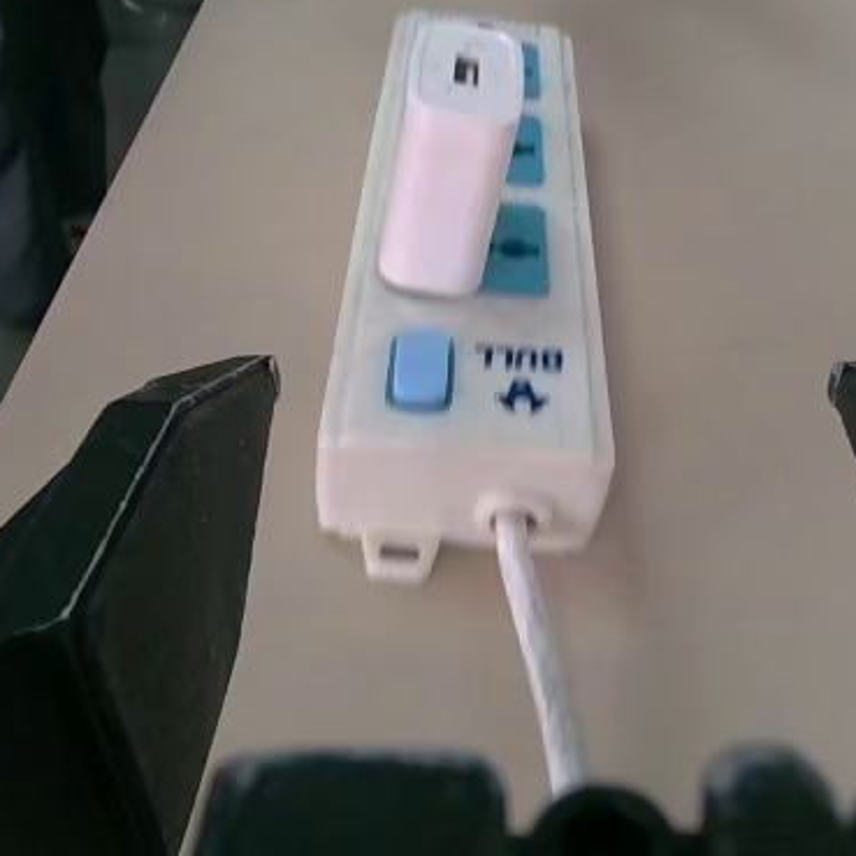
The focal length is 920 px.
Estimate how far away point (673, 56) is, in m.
0.379
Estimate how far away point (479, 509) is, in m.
0.182
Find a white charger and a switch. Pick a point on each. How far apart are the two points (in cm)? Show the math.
White charger: pixel (458, 158), depth ≈ 17.8 cm
Switch: pixel (423, 372), depth ≈ 18.1 cm
Difference across the image ≈ 4.2 cm
Depth difference = 18.1 - 17.8 = 0.3 cm
Total distance = sqrt(difference across the image^2 + depth difference^2) = sqrt(4.2^2 + 0.3^2) = 4.2 cm
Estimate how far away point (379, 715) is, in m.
0.177
